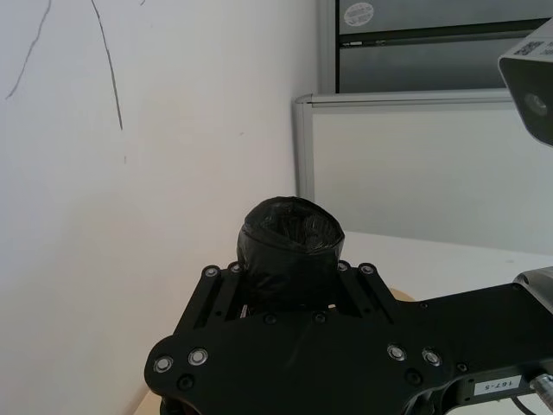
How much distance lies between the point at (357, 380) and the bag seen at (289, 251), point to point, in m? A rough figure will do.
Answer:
~0.05 m.
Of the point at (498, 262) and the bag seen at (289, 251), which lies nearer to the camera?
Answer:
The bag seen at (289, 251).
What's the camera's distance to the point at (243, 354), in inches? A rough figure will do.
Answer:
~5 in.
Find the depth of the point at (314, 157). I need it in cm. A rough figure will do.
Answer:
~81 cm.
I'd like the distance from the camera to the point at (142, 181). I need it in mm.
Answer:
~307 mm.
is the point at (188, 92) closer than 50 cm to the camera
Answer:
Yes.
